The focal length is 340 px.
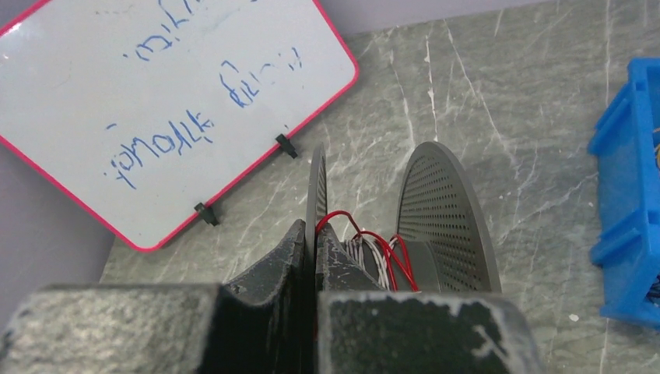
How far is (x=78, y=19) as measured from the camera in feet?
1.272

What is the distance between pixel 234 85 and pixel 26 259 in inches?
13.95

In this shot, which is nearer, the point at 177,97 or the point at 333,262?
the point at 333,262

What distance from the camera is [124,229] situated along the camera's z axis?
1.504 ft

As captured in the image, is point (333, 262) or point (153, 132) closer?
point (333, 262)

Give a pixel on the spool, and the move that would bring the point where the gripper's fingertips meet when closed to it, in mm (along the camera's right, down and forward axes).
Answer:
(447, 218), offset (63, -3, 12)

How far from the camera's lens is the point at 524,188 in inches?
16.03

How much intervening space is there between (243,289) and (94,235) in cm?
56.9

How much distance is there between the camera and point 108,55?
40.5 cm

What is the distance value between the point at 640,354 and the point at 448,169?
320 mm

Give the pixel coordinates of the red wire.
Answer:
(384, 247)

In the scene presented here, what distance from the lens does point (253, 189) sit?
51.0cm

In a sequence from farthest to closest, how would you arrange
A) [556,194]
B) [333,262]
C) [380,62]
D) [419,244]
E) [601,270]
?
[380,62] > [556,194] > [601,270] > [419,244] > [333,262]

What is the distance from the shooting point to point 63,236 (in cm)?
47.7

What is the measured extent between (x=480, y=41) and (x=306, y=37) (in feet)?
0.920

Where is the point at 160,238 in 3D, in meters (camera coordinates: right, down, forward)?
(-0.240, 0.071, 0.476)

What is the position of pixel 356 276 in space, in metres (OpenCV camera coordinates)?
(0.007, 0.023, 0.086)

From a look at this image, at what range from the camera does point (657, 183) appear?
27.0cm

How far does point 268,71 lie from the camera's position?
46.7 cm
